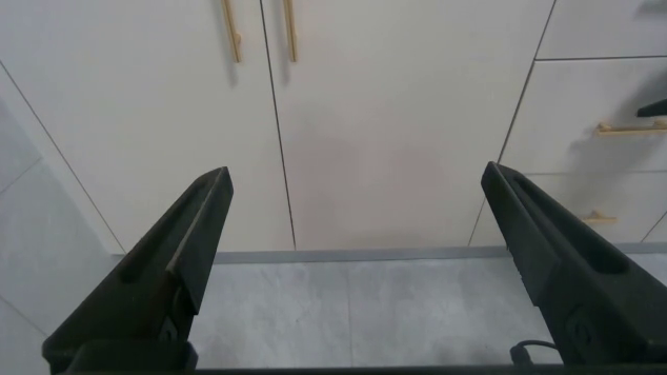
<question>how far is the cabinet doors seen at (398, 123) from pixel (113, 165) in real life
Use inches. Reply in plain English.</question>
<answer>Just about 20.1 inches.</answer>
<question>Quick one: pixel (557, 164) or pixel (159, 93), which is farther out from the camera? Reply in plain English.</question>
<answer>I think pixel (557, 164).</answer>
<question>How far does pixel (427, 303) lie from the point of view of this shot, in inches? Reply in plain English.</question>
<answer>30.6 inches from the camera.</answer>
<question>Give the depth of the cabinet doors seen at (398, 123) relative to the camera. Use inches. Reply in plain English.</question>
<answer>It's roughly 22.5 inches from the lens.</answer>
<question>What's the depth of pixel (113, 165) in this frame, in inches? Reply in plain English.</question>
<answer>About 24.0 inches from the camera.</answer>
<question>Please tell me the depth of pixel (398, 292) as seen from the camera. Use inches. Reply in plain English.</question>
<answer>About 31.5 inches.</answer>
<question>Find the depth of pixel (266, 352). Use inches. Reply in plain English.</question>
<answer>It's 27.5 inches away.</answer>
<question>Need depth of pixel (72, 205) from the camera. Use inches. Reply in plain English.</question>
<answer>About 26.0 inches.</answer>
